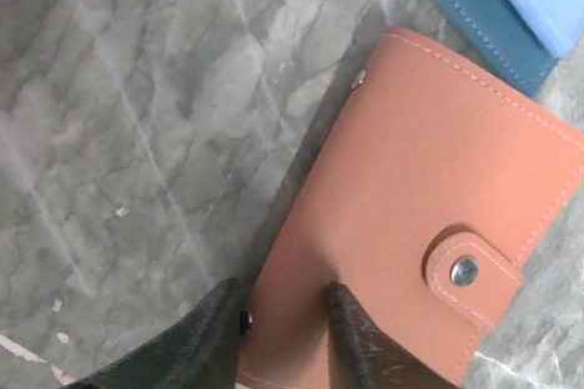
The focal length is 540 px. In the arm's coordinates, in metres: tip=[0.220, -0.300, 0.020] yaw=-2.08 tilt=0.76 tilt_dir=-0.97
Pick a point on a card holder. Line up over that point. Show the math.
Card holder: at (417, 208)
Spot straight below the gripper: (286, 293)
Error right in the image ≈ 0.036 m
Error up in the image ≈ 0.024 m
Image right, in the arm's axes = (cos(yaw), sin(yaw)) = (cos(-2.08), sin(-2.08)) = (-0.487, -0.873)
Image up, in the arm's axes = (-sin(yaw), cos(yaw)) = (0.873, -0.487)
Move = error right · image right + error up · image up = 0.036 · (-0.487, -0.873) + 0.024 · (0.873, -0.487) = (0.003, -0.043) m
Target = tip + move = (0.220, -0.300) + (0.003, -0.043) = (0.223, -0.343) m
Distance to move = √(0.003² + (-0.043)²) = 0.043 m
Lined up before the move (within 0.02 m)? 0.043 ≥ 0.02, so no
